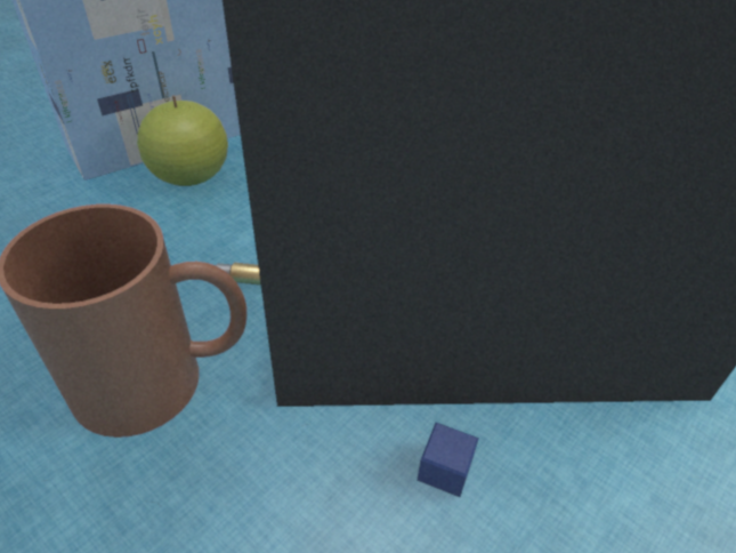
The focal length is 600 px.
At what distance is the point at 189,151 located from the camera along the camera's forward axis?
0.493 meters

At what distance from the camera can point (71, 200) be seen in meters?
0.518

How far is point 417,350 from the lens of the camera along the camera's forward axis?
342mm

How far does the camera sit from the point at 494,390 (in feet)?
1.220

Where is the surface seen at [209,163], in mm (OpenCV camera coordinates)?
(-133, -94, 508)

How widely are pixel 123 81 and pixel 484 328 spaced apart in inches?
14.63

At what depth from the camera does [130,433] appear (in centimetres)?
35.8

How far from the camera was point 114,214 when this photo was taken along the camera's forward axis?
33.8 centimetres

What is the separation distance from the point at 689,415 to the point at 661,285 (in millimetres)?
120

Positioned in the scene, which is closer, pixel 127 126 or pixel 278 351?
pixel 278 351

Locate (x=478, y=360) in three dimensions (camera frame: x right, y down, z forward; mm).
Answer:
(65, 49, 350)

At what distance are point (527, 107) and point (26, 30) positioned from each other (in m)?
0.416

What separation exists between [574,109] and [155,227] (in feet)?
0.712

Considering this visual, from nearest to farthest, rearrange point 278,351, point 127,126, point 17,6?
1. point 278,351
2. point 17,6
3. point 127,126

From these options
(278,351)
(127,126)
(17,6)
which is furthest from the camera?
(127,126)

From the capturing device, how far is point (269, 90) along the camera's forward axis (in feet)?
0.753

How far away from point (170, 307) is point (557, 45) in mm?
231

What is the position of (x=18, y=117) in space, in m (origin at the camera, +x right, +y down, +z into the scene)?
(-0.350, -0.160, 0.612)

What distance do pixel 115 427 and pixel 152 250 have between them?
0.343 feet

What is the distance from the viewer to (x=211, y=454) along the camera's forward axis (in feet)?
1.157

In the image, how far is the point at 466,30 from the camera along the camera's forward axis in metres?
0.215

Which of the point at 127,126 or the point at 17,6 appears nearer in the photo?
the point at 17,6
